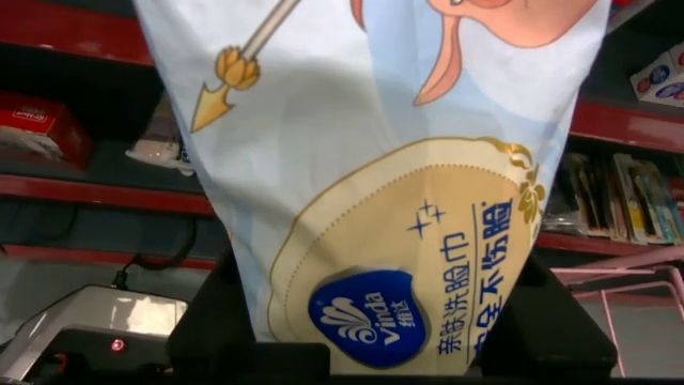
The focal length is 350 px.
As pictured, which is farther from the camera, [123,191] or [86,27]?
[123,191]

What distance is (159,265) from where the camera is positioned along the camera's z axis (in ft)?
3.23

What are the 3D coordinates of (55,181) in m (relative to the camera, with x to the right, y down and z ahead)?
(-0.531, -0.022, 0.640)

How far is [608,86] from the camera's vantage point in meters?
0.41

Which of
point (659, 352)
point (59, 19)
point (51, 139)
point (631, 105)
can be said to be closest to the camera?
point (59, 19)

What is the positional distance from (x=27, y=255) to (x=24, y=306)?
0.459 ft

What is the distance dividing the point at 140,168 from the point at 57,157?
129 mm

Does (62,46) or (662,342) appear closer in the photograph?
(62,46)

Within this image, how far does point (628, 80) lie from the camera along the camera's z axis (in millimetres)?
421

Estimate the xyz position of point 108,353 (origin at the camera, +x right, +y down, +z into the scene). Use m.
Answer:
(-0.557, 0.383, 0.827)

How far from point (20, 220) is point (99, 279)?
0.26 meters

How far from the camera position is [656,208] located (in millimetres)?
865

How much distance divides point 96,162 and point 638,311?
5.555ft

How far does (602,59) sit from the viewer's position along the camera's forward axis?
0.42m

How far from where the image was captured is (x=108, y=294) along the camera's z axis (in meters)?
0.86

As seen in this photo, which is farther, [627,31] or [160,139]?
[160,139]

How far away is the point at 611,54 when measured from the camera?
43.3 cm

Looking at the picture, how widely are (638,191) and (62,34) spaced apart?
1.15 m

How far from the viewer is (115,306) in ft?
2.81

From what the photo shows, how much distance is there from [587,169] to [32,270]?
153.9cm

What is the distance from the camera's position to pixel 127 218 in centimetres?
100.5

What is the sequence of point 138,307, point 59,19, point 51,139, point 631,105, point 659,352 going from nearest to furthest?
point 59,19, point 631,105, point 51,139, point 138,307, point 659,352

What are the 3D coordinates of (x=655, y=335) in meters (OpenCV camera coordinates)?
(1.098, 0.497, 1.219)
